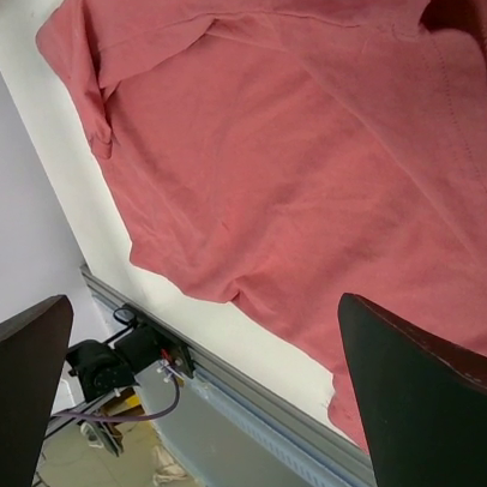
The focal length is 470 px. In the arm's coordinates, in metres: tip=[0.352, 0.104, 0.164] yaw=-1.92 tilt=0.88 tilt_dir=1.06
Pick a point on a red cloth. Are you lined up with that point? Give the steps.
Red cloth: pixel (306, 140)
Going straight down, the gripper lands at: (437, 152)
Gap right in the picture ≈ -0.085 m
Gap up in the picture ≈ -0.036 m (measured parallel to the ground, though from here the point appears above the landing spot)
Picture right, in the arm's axes = (cos(yaw), sin(yaw)) = (cos(-1.92), sin(-1.92)) = (-0.342, -0.940)
Picture up, in the arm's axes = (-sin(yaw), cos(yaw)) = (0.940, -0.342)
Move = gap right * picture right + gap up * picture up = -0.085 * (-0.342, -0.940) + (-0.036) * (0.940, -0.342) = (-0.005, 0.092) m
New position = tip + move = (0.352, 0.104) + (-0.005, 0.092) = (0.347, 0.196) m
Distance to move = sqrt((-0.005)^2 + 0.092^2) = 0.092 m
Lined up (within 0.02 m)? 0.092 >= 0.02, so no
